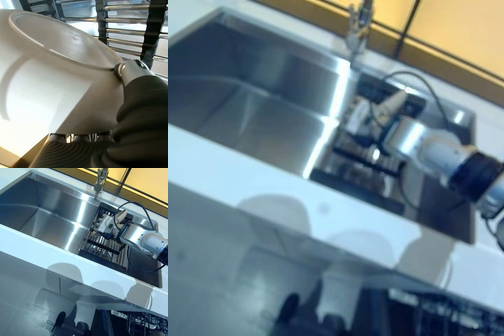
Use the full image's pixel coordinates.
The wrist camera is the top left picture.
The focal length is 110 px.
The real-world distance between the white plate seen at (40, 73) and the point at (11, 73) is approximately 2 cm.
The real-world distance between the point at (51, 106) and the point at (81, 112) is approximately 2 cm.
The distance between the lens and the point at (81, 112) is 8 cm.
From where the picture was taken, the point at (48, 78) is about 8 cm away.
The distance between the lens and the white plate seen at (40, 73) is 8 cm.
